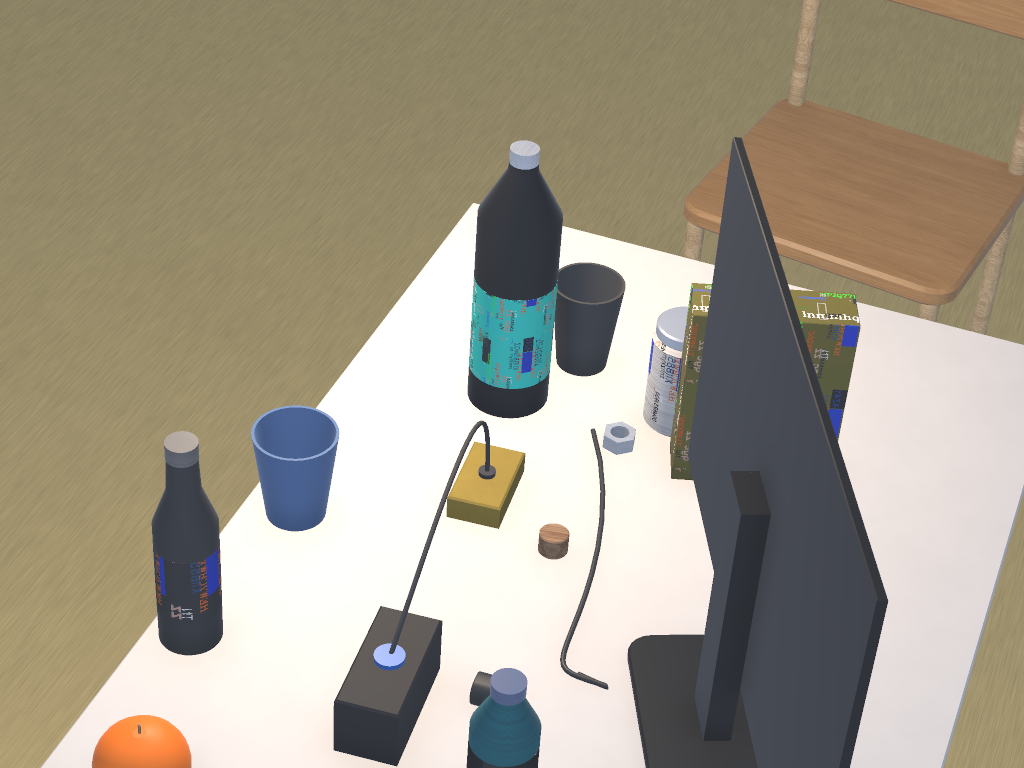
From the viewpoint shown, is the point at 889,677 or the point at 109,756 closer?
the point at 109,756

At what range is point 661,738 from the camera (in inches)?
73.12

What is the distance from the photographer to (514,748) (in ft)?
5.54

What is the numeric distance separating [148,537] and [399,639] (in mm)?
1380

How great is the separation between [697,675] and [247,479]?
1489mm

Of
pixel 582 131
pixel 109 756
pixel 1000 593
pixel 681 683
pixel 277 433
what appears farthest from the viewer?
pixel 582 131

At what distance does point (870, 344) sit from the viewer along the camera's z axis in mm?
2373

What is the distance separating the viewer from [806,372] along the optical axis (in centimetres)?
158.1

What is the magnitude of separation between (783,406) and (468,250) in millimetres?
883

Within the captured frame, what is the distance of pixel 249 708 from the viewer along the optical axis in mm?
1871

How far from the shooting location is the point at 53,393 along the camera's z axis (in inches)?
134.97

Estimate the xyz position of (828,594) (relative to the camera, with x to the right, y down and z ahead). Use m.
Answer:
(0.231, 0.154, 1.513)

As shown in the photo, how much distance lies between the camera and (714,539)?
1.94 metres

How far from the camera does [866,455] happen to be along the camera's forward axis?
87.07 inches

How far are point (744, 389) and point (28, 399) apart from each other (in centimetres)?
189.2

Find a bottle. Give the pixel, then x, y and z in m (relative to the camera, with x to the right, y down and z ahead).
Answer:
(514,290), at (0.003, -0.096, 2.125)

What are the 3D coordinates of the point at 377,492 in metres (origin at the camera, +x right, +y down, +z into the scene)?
(-0.138, 0.111, 2.118)

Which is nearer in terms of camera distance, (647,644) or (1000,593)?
(647,644)
